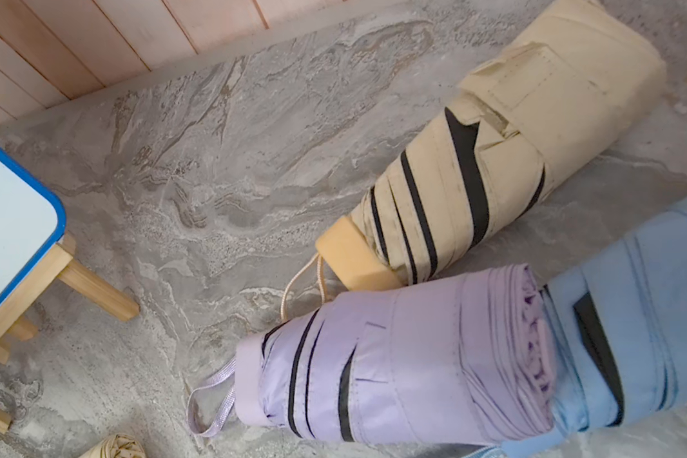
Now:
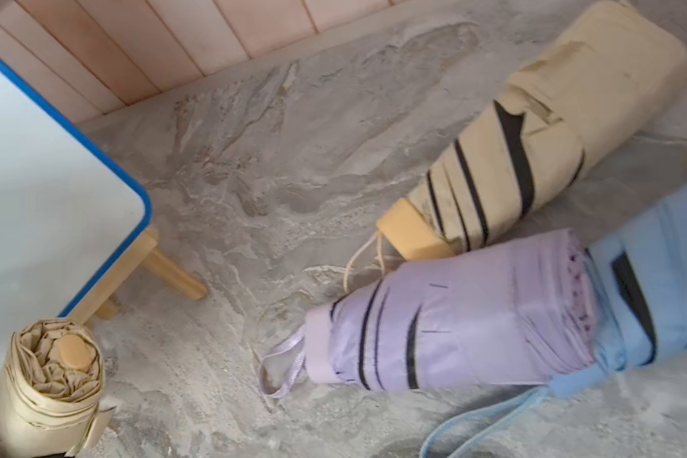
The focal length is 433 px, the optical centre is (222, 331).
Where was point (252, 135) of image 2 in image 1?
[192, 138]
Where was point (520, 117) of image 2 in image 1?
[473, 127]
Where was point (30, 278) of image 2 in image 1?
out of view
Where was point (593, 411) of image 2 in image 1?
out of view
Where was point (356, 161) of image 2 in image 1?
[300, 171]
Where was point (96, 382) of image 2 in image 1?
moved
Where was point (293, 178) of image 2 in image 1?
[233, 187]
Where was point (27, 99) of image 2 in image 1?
out of view
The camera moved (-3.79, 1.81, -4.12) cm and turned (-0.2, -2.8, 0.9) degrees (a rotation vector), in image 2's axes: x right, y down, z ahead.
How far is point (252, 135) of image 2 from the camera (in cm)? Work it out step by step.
In image 1: (192, 138)
Lens distortion: small, but non-square pixels can throw off triangulation
Depth by eye ~ 41.3 cm
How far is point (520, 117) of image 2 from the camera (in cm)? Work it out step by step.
In image 1: (473, 127)
Lens distortion: small, but non-square pixels can throw off triangulation
Depth by eye ~ 23.9 cm
